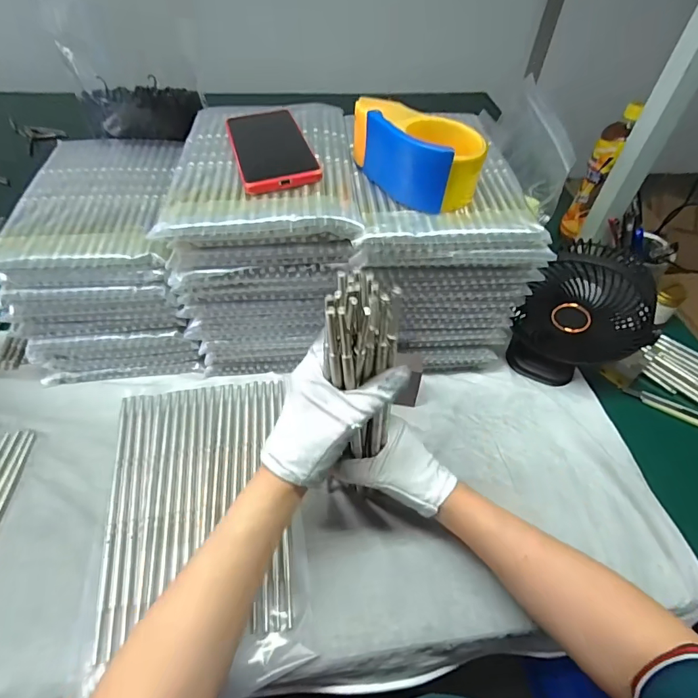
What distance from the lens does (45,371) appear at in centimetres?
52.9

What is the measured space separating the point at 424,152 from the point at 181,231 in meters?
0.23

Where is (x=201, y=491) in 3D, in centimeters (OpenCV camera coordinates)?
(-15.0, 14.5, 43.9)

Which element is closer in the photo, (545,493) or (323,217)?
(323,217)

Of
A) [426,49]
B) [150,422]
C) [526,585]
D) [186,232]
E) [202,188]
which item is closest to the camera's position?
[526,585]

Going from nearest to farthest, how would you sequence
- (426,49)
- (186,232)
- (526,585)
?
1. (526,585)
2. (186,232)
3. (426,49)

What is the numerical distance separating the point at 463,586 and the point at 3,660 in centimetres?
38.0

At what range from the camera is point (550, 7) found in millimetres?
696

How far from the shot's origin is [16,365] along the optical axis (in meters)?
0.54

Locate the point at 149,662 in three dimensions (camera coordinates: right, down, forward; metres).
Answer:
(-0.122, 0.192, 0.263)

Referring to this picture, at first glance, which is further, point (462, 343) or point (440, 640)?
point (462, 343)

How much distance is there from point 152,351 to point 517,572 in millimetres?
449

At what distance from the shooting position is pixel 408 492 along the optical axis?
1.227 ft

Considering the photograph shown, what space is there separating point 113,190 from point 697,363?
76.7cm

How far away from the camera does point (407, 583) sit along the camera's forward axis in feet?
1.29

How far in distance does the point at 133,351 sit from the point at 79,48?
375mm

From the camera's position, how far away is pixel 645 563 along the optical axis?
414mm

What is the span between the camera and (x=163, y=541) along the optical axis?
15.89 inches

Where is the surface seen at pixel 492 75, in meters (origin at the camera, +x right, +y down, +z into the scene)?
(0.261, -0.496, 0.782)

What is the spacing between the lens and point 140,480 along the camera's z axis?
0.44 m

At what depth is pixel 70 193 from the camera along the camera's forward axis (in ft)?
1.61

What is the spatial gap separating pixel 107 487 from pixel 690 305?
157.2cm

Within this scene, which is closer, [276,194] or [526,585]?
[526,585]
